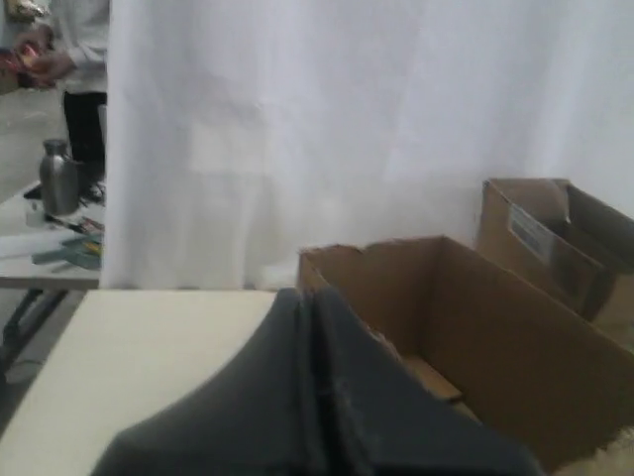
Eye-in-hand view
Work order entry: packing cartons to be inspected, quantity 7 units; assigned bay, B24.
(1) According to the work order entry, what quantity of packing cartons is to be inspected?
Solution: 7 units
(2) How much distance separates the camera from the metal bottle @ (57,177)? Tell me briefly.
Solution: Along the camera's viewing axis, the metal bottle @ (57,177) is 105.5 cm out.
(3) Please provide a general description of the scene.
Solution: Open cardboard boxes stand on the right, beside a pale, flat tabletop, with a white curtain hanging behind them. At the left, a partly visible person stands near another table holding a bottle and assorted items. Dark, blurred gripper parts occupy the lower centre of the view.
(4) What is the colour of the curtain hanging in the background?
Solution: White
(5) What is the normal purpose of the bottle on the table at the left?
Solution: It is normally used for holding and carrying drinks.
